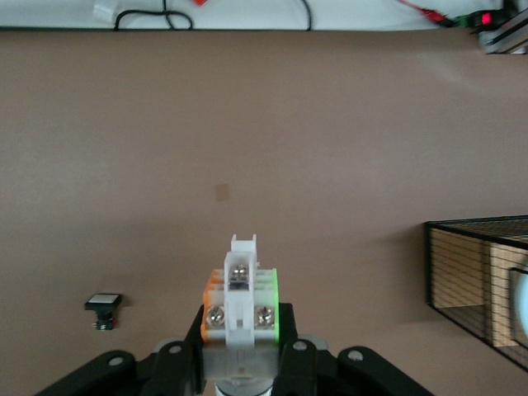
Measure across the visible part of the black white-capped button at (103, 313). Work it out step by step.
True span ~ 6.4 cm
Endpoints: (103, 294), (103, 330)
Span in the image = 330 - 294 = 36 px
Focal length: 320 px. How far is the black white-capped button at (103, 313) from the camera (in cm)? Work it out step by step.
Distance = focal length * true span / span in the image = 320 * 6.4 / 36 = 56.9 cm
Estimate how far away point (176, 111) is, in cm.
55.9
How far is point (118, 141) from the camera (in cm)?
55.8
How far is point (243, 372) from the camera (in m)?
0.127
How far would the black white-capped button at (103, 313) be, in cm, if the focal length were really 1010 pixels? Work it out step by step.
Distance = focal length * true span / span in the image = 1010 * 6.4 / 36 = 179.6 cm
